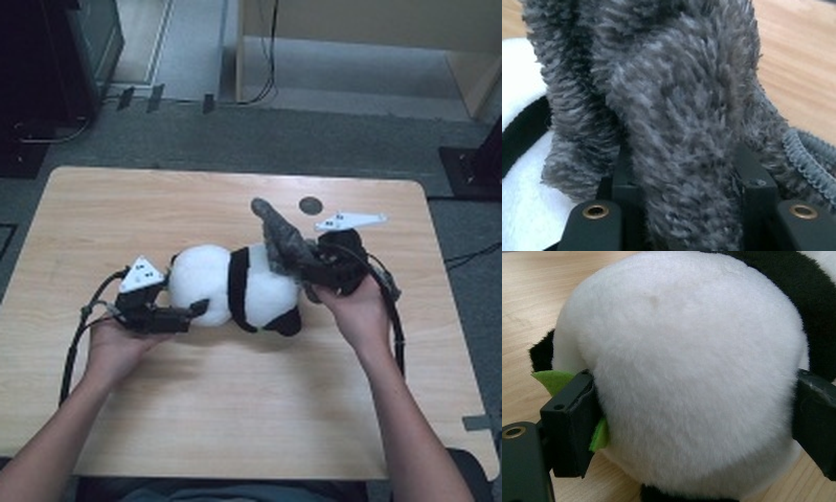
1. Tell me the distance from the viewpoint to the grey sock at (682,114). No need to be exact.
Roughly 0.07 meters
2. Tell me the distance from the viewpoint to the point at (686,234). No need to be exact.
Roughly 0.07 meters
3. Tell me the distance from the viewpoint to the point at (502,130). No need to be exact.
Roughly 0.17 meters
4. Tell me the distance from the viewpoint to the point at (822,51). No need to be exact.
Roughly 0.31 meters
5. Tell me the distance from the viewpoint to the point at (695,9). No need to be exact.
Roughly 0.08 meters
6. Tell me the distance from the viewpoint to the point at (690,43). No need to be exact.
Roughly 0.07 meters
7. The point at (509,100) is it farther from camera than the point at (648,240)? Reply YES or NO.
YES
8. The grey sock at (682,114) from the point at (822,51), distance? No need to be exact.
Roughly 0.28 meters
